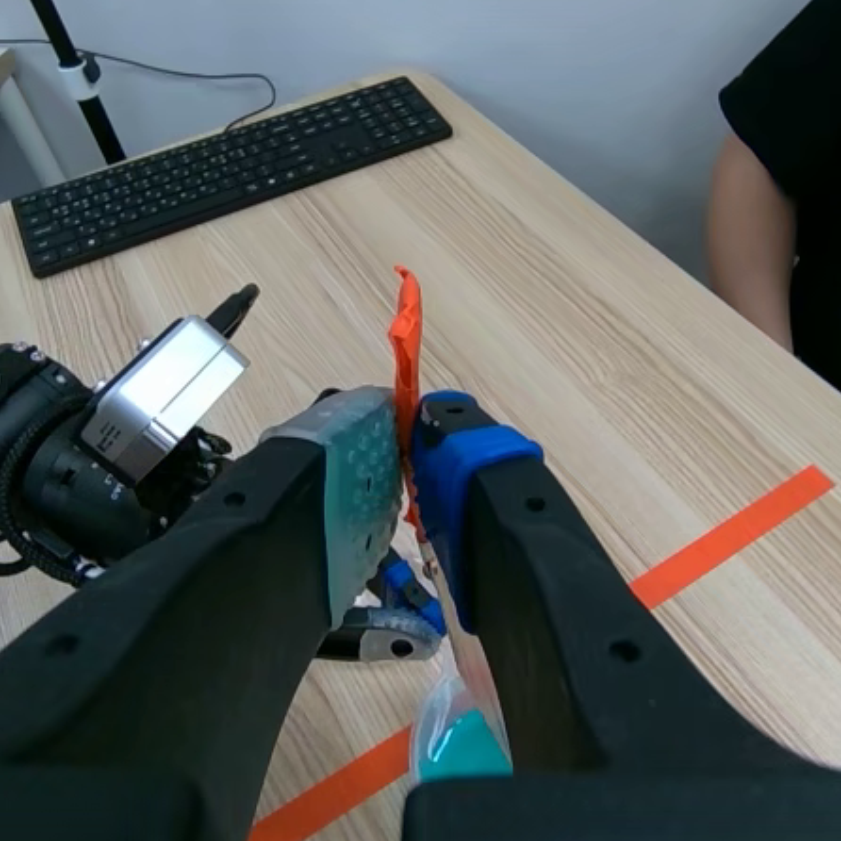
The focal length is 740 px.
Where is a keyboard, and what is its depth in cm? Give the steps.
Pixel: (234, 161)
Edges: (20, 241), (430, 104)
Apparent size = √((430 − 20)² + (241 − 104)²) = 432 px
Physical size ≈ 41.6 cm
Distance from the camera = focal length × physical size ÷ apparent size = 740 × 41.6 ÷ 432 = 71.3 cm
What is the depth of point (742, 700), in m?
0.400
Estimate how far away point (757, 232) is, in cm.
70.3
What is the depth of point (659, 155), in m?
0.905
